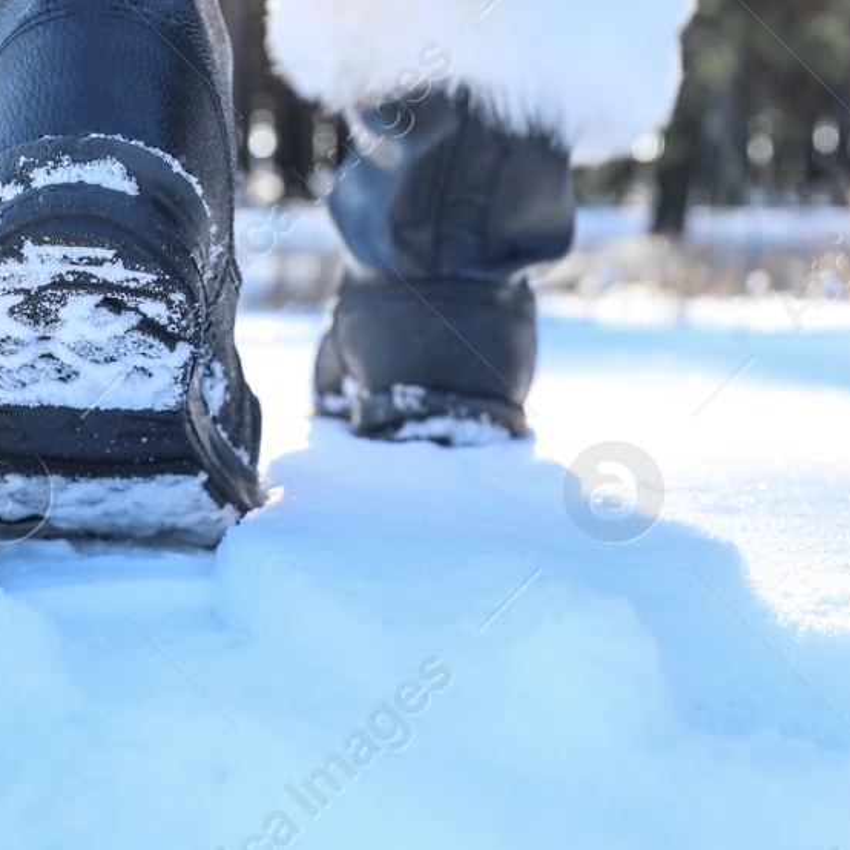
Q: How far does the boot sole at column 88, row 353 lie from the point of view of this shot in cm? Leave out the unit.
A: 58.5
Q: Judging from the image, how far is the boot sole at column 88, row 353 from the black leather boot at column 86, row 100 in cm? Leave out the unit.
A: 8.6
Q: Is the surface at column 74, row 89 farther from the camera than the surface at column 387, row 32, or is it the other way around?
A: surface at column 387, row 32
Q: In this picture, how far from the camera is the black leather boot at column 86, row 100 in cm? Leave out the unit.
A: 61.3
